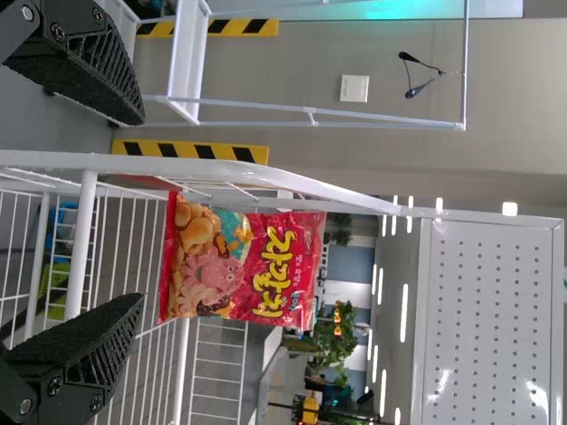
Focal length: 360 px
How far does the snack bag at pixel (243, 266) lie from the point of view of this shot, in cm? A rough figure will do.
47 cm, roughly.
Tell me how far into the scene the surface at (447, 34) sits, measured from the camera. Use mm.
It's 1528 mm away.
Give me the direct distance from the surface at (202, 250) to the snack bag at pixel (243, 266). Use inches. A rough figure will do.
Estimated: 2 in.
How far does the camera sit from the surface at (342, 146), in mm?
Maybe 1559 mm.
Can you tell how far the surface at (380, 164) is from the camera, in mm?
Roughly 1523 mm.
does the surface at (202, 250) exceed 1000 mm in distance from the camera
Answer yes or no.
No.
